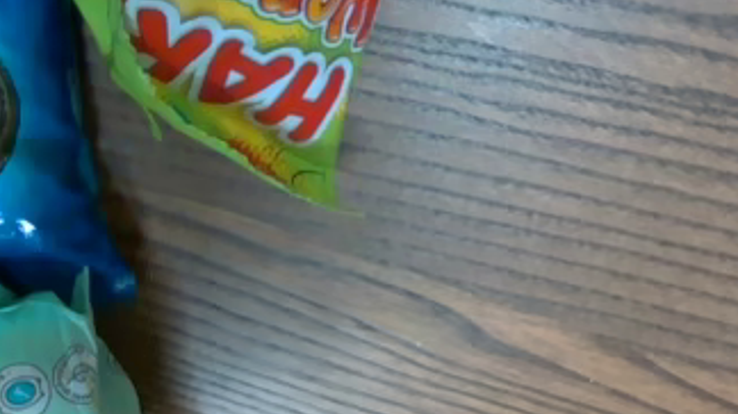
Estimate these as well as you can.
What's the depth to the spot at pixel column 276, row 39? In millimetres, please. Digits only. 160
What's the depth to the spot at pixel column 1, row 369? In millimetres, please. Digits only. 171
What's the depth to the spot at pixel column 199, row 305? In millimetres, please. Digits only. 218
